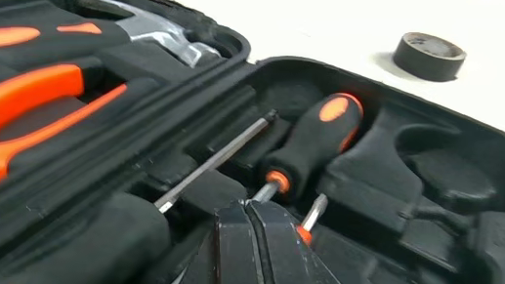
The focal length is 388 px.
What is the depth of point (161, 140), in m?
0.146
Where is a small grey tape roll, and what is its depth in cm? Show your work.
Pixel: (429, 53)
Edge pixels: (399, 44), (458, 71)
Apparent span = sqrt((458 - 399)^2 + (71 - 44)^2) = 65 px
Physical span ≈ 4.8 cm
Distance = focal length * physical span / apparent span = 388 * 4.8 / 65 = 28.7 cm
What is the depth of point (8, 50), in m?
0.178
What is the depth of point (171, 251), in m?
0.119
